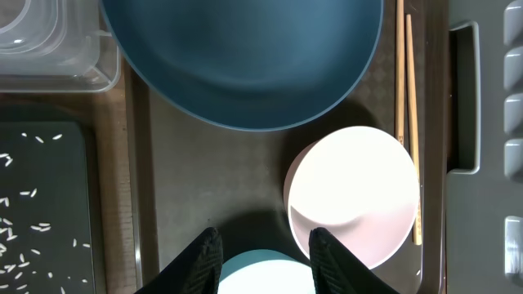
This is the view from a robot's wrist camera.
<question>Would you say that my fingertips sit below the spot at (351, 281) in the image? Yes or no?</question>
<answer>No.</answer>
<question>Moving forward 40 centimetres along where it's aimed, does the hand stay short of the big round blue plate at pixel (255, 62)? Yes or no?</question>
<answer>No.</answer>
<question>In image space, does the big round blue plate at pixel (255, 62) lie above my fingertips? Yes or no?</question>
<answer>Yes.</answer>
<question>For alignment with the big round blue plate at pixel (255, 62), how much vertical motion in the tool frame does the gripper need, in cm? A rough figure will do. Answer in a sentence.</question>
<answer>In the eye-in-hand camera, the up/down gap between the gripper's aim and the big round blue plate at pixel (255, 62) is 4 centimetres up.</answer>
